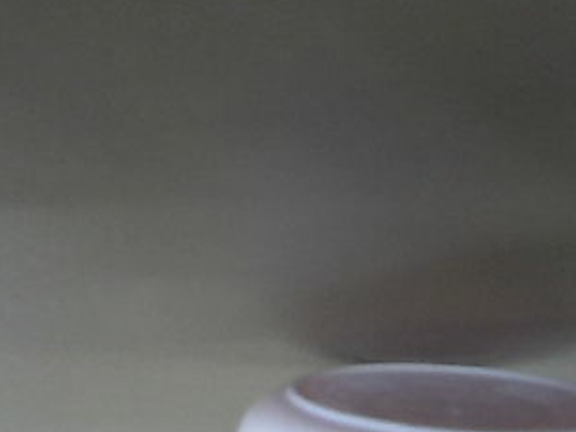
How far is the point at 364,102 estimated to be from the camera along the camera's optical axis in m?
0.053

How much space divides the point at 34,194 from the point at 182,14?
0.097 feet

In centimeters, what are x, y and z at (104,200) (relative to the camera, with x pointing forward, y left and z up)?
(7.0, 1.5, 0.1)

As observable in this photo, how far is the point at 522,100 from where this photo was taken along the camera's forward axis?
0.053m

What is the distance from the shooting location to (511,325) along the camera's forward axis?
11.1 centimetres

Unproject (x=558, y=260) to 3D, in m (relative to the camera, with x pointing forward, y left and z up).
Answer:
(0.083, -0.026, -0.004)

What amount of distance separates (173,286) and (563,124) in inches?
2.01

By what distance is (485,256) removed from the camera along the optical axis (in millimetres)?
83

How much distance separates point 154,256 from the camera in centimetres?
8.4

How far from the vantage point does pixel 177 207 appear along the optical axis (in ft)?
0.234

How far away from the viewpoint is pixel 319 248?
0.266 feet

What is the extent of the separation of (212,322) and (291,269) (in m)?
0.026

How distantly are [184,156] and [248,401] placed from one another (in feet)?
0.406

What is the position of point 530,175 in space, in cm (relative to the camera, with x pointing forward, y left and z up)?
(6.4, -1.8, 0.3)

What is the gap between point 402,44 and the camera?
0.047 m

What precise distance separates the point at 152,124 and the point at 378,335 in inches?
2.65

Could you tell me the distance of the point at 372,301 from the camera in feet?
0.326
